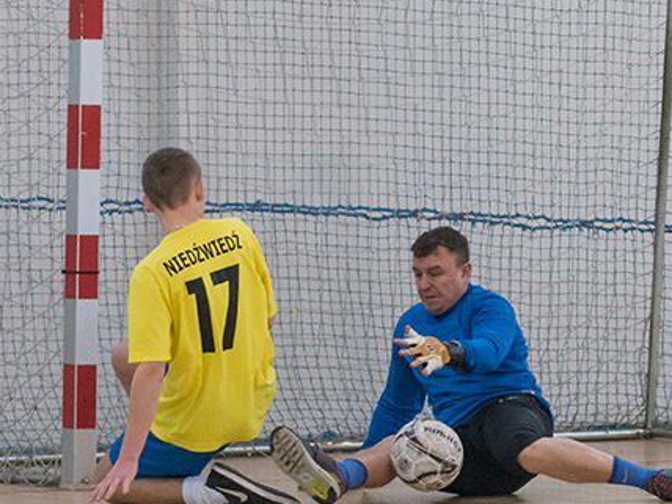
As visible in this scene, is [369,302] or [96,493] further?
[369,302]

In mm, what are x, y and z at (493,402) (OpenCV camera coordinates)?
(635, 607, 14979)

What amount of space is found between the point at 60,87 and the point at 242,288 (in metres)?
5.04

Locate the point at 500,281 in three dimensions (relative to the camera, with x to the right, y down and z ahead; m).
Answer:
(0.96, 0.17, 21.73)

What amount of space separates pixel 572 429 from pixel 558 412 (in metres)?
0.88

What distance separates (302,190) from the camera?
21.0 metres

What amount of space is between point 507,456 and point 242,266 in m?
1.28

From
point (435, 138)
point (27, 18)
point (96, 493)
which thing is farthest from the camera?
point (435, 138)

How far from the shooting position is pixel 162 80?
20456 millimetres

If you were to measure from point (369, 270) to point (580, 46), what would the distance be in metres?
2.12

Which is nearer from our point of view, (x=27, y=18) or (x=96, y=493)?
(x=96, y=493)

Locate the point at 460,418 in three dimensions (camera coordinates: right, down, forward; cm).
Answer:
(51, 67, 1509)

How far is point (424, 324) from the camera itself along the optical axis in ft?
50.7

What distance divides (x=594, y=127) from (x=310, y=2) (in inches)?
88.1

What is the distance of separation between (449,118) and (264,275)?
6.93 metres

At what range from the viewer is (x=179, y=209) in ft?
47.7

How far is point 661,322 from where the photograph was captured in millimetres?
22047

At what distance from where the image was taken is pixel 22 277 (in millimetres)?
19104

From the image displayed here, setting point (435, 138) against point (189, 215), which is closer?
point (189, 215)

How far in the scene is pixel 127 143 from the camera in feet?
66.6

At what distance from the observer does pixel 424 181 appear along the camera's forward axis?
21.5 m

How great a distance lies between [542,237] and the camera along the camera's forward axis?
72.0 ft

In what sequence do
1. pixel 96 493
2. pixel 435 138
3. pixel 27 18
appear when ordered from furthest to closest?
pixel 435 138 > pixel 27 18 > pixel 96 493
